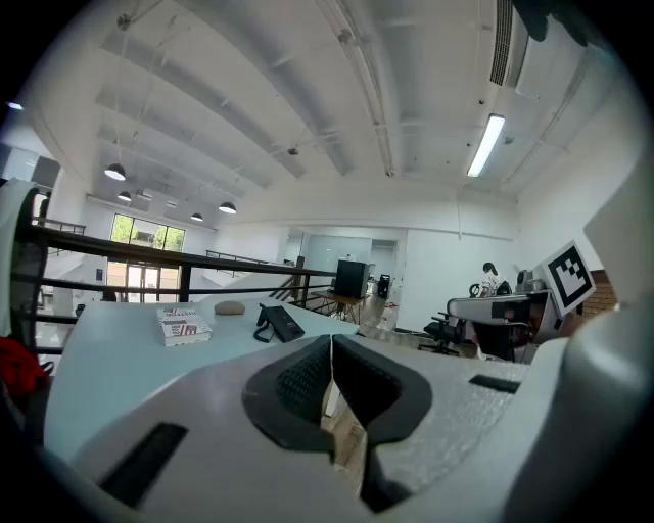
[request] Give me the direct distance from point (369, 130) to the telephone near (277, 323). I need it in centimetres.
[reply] 332 centimetres
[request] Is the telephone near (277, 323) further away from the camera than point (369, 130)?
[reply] No
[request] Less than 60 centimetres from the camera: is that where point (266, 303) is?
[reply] No
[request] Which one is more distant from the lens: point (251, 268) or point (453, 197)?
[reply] Point (453, 197)
